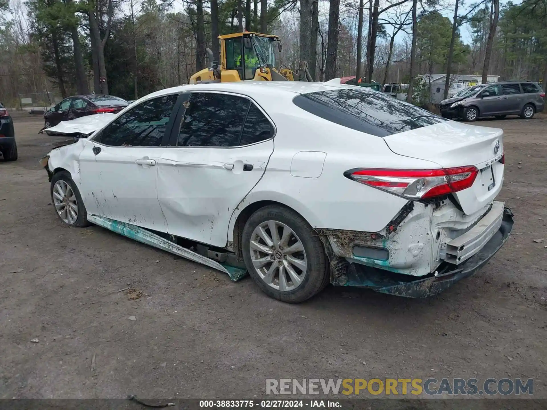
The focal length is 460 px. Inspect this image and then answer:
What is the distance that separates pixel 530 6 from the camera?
2281 cm

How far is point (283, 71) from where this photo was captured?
13648mm

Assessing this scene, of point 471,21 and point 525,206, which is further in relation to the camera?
point 471,21

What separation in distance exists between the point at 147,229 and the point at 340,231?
2.34 meters

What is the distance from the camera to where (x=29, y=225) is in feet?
19.0

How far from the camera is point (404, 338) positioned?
10.7 feet

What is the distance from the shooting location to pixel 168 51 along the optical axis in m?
59.3

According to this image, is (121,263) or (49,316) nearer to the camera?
(49,316)

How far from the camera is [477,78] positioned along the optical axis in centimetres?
5031

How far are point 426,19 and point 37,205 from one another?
36226mm

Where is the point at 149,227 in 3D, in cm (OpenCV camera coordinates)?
(-125, 23, 459)

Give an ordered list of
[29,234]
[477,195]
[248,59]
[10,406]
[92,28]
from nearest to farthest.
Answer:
[10,406] → [477,195] → [29,234] → [248,59] → [92,28]

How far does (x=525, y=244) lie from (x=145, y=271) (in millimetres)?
3993

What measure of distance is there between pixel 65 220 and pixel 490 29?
28394mm

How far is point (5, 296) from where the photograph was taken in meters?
3.91

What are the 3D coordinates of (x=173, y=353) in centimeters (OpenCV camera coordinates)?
(-68, 101, 309)

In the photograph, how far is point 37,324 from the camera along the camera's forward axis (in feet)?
11.4

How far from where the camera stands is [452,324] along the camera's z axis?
3.42 m

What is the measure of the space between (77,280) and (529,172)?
778 cm

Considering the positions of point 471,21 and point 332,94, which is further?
point 471,21

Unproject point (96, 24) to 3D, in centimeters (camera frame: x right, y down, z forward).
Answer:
(-1081, -1107, 2791)

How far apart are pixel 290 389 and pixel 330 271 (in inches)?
39.5

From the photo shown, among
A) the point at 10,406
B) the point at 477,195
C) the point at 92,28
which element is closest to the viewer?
the point at 10,406
